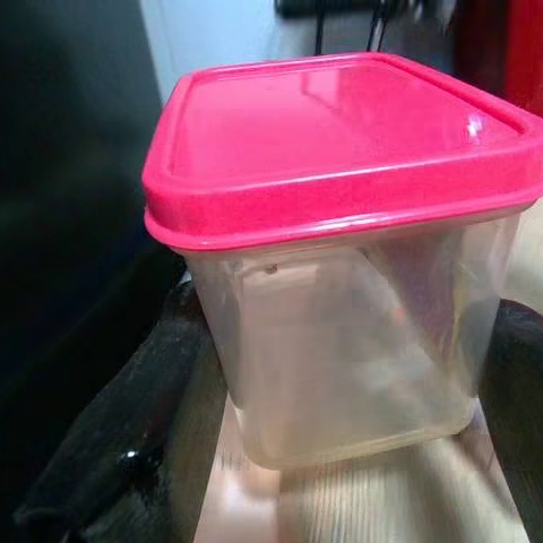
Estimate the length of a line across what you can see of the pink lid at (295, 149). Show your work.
Physical size ≈ 6.2 cm
Edge pixels: (144, 169), (541, 119)
Size in pixels = √((541 - 144)² + (169 - 119)²) = 400 px
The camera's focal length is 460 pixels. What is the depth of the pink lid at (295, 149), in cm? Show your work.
Distance = focal length · physical size / size in pixels = 460 · 6.2 / 400 = 7.1 cm
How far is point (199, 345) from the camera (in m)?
0.073
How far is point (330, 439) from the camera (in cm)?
10.6
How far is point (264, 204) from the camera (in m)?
0.061
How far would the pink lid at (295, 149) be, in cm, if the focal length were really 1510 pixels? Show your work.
Distance = focal length · physical size / size in pixels = 1510 · 6.2 / 400 = 23.4 cm
